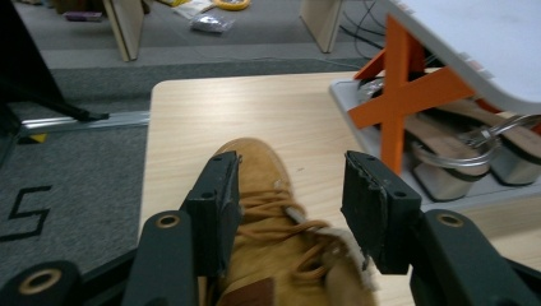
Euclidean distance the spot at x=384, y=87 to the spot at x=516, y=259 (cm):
24
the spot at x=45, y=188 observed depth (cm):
96
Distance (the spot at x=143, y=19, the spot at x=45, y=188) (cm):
133
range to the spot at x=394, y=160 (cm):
32
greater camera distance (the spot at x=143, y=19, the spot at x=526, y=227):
spot at x=143, y=19
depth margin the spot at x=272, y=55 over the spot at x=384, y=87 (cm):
137
